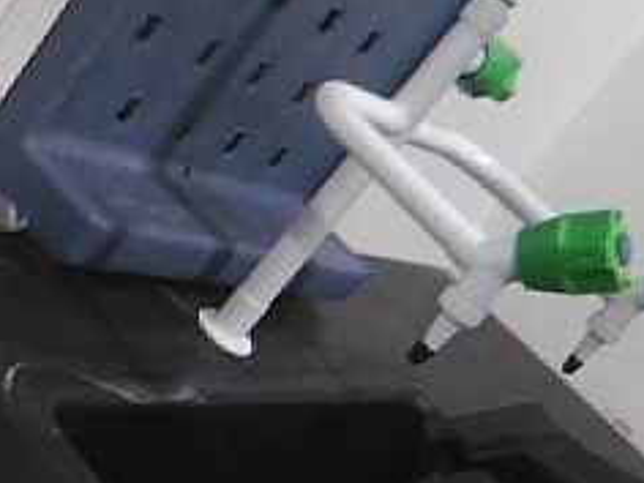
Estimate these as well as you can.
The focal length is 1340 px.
Q1. To pick up the green-capped tap at <571, 252>, how wide is it across? Tell me briefly.
A1. Roughly 52 millimetres.

Q2. I'd like the distance from the camera to the green-capped tap at <571, 252>. Tell me briefly.
A2. 639 millimetres or so.

